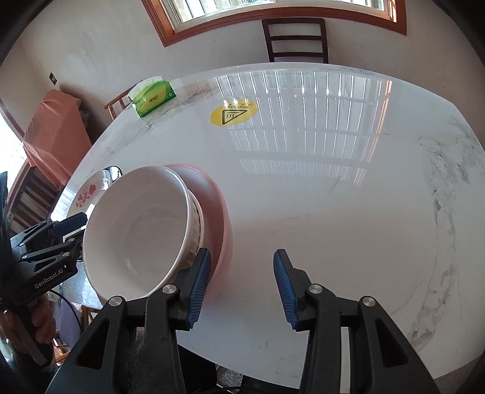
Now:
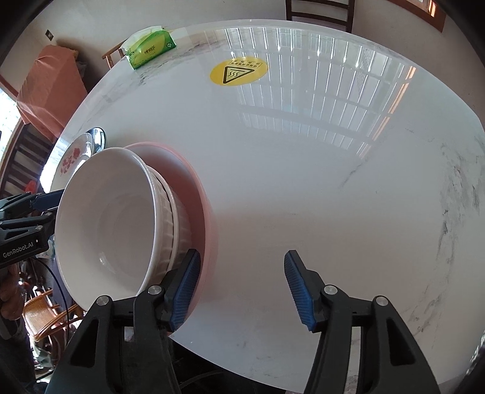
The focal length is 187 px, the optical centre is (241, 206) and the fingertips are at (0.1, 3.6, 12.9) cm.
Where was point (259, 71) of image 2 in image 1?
[251, 111]
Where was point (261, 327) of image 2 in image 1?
[281, 325]
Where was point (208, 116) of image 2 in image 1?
[212, 153]
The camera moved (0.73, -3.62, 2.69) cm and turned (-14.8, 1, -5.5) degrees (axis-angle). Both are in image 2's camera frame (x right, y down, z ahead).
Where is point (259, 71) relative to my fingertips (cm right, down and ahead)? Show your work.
Same point in image 1: (251, 111)
Lens distortion: too large to triangulate
Depth by eye: about 23.5 cm
Right of the camera: about 2.8 cm
Down from the camera: about -20.9 cm
Offset = (right, down, depth) - fingertips = (2.8, -20.9, 23.5) - (0.1, 3.6, 12.9) = (2.7, -24.5, 10.6) cm
Between the fingers? no
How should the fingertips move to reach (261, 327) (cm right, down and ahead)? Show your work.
Same point in image 1: (281, 325)
Lens distortion: large, but it has little effect on this depth
Without the rotation = (281, 325) rotated by (14.8, -1, 5.5) degrees = (265, 268)
Shift in y = 268 - 327 = -59 px
Pixels from centre = 268 - 206 = 62 px
Depth = (focal length * move down - pixels from centre * move ahead) / shift = (187 * (-3.62) - 62 * 2.69) / (-59) = (-676.94 - 166.78) / (-59) = -843.72 / (-59) = 14.3 cm
Right of the camera: about 1.8 cm
Down from the camera: about 11.0 cm
Offset = (right, down, depth) - fingertips = (1.8, 11.0, 14.3) - (0.1, 3.6, 12.9) = (1.7, 7.4, 1.4) cm
Between the fingers? no
